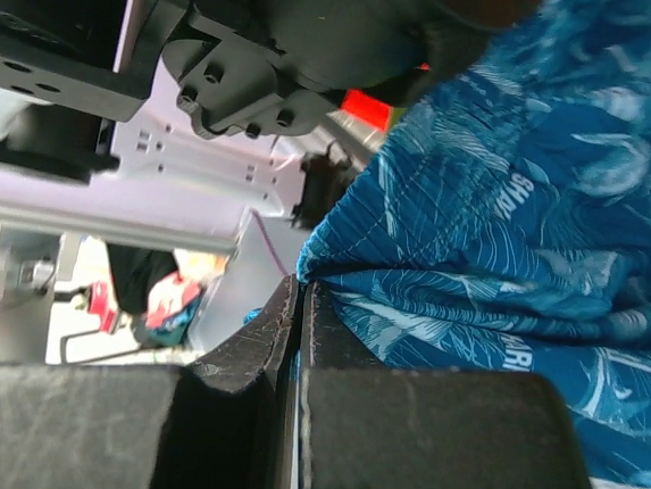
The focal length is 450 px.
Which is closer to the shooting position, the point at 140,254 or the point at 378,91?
the point at 378,91

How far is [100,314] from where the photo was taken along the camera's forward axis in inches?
51.84

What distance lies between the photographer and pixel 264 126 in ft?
0.531

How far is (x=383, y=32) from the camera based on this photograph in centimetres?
9.0

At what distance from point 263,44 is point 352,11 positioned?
1.15 inches

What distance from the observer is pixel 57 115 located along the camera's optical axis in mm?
324

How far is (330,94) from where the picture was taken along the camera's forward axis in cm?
12.7

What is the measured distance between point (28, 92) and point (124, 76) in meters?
0.033

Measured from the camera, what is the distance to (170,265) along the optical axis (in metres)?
0.913

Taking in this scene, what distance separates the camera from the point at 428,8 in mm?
78

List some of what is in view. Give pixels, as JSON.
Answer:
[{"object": "fabric", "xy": [493, 201]}]

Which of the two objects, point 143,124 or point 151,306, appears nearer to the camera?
point 143,124

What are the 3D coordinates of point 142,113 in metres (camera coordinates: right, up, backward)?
(-0.149, 0.107, -0.357)

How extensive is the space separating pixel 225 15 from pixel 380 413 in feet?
0.333

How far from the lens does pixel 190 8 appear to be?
0.337ft

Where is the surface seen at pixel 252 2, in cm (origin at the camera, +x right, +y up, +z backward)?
(-1.7, 5.7, -10.2)

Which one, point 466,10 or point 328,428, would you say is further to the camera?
point 466,10

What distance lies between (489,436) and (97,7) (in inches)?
5.20
